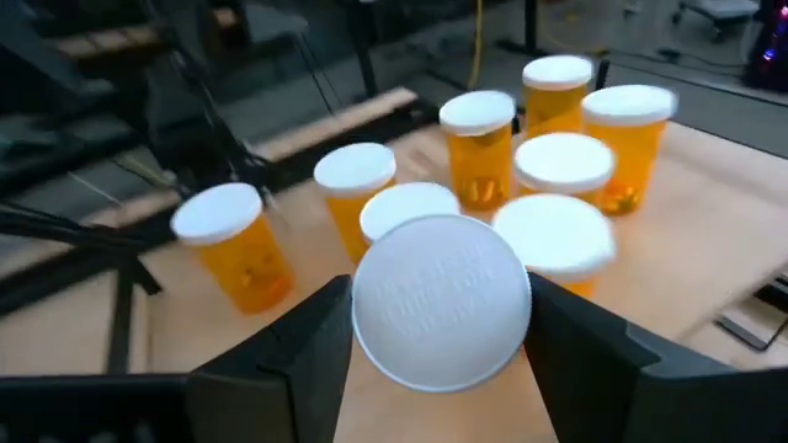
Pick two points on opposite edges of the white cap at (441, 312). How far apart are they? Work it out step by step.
Real size ≈ 4.5 cm
Endpoints: (441, 215), (441, 391)
Size in pixels = 391 - 215 = 176 px
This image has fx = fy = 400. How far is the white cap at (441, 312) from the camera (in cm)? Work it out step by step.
Distance from the camera = focal length * real size / size in pixels = 400 * 4.5 / 176 = 10.2 cm
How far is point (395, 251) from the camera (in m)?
0.107
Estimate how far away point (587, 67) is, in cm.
27.1
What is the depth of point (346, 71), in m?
3.240
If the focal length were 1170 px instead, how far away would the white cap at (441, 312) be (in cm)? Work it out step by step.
Distance from the camera = focal length * real size / size in pixels = 1170 * 4.5 / 176 = 29.9 cm
